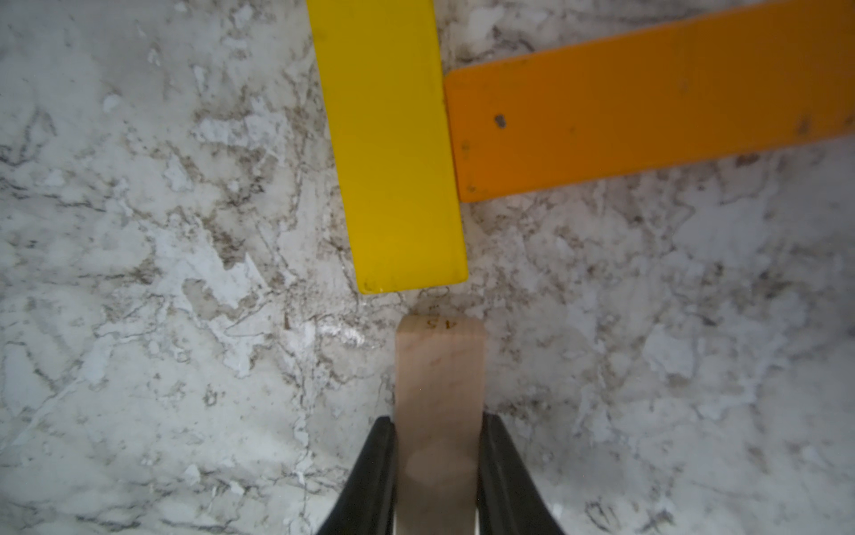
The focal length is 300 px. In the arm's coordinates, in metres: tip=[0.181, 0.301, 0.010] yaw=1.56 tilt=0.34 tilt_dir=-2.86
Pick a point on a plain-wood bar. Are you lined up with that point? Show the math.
Plain-wood bar: at (440, 370)
Spot straight below the gripper: (431, 436)
Offset right in the picture ≈ 0.003 m
Offset up in the picture ≈ 0.026 m
Picture right, in the arm's axes = (cos(yaw), sin(yaw)) = (cos(1.56), sin(1.56)) = (0.011, 1.000)
Picture up, in the arm's axes = (-sin(yaw), cos(yaw)) = (-1.000, 0.011)
Move = offset right * picture right + offset up * picture up = 0.003 * (0.011, 1.000) + 0.026 * (-1.000, 0.011) = (-0.026, 0.003) m
Target = tip + move = (0.181, 0.301) + (-0.026, 0.003) = (0.155, 0.304) m
Length of the move = sqrt((-0.026)^2 + 0.003^2) = 0.026 m
Lined up (within 0.02 m)? 0.026 >= 0.02, so no
